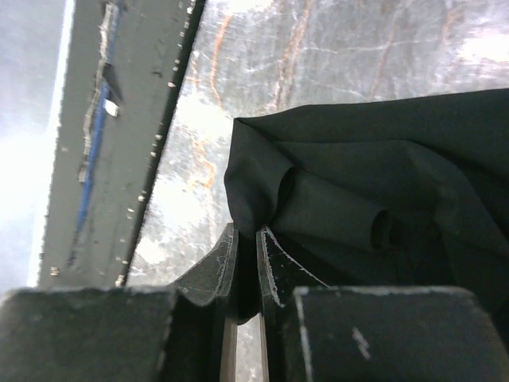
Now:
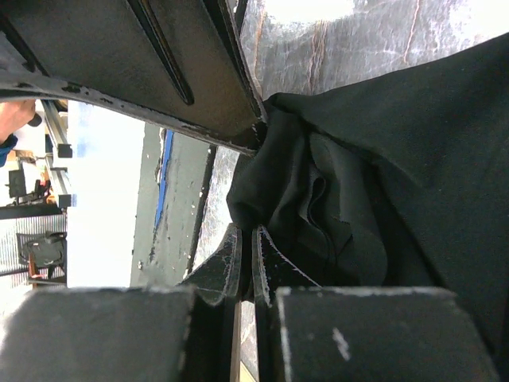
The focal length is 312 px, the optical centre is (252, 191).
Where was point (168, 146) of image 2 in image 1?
[96, 142]
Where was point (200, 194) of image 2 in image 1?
[140, 198]
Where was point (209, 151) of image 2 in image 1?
[153, 154]
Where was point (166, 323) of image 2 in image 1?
on the gripper
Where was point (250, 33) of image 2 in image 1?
[208, 41]
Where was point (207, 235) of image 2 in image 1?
[149, 240]
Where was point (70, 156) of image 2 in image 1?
out of view
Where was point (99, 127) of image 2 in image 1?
out of view
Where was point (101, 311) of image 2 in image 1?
on the gripper
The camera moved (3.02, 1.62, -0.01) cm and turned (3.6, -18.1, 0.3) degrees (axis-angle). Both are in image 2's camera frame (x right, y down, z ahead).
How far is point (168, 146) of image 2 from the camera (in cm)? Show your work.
Match in image 1: (96, 142)
Lens distortion: small
Without the rotation = (96, 142) rotated by (-3.6, 18.1, -0.3) degrees = (206, 166)
Disparity in x = 206 - 168 = 38 px
Pixels from centre = 206 - 252 = -46 px
Depth = (focal length × move right - pixels from centre × move ahead) / disparity = (312 × 3.02 - (-46) × (-0.01)) / 38 = (942.24 - 0.46) / 38 = 941.78 / 38 = 24.8 cm
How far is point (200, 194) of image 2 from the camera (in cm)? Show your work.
Match in image 1: (140, 198)
Lens distortion: small
Without the rotation = (140, 198) rotated by (-3.6, 18.1, -0.3) degrees = (243, 217)
Disparity in x = 243 - 200 = 43 px
Pixels from centre = 243 - 252 = -9 px
Depth = (focal length × move right - pixels from centre × move ahead) / disparity = (312 × 3.02 - (-9) × (-0.01)) / 43 = (942.24 - 0.09) / 43 = 942.15 / 43 = 21.9 cm
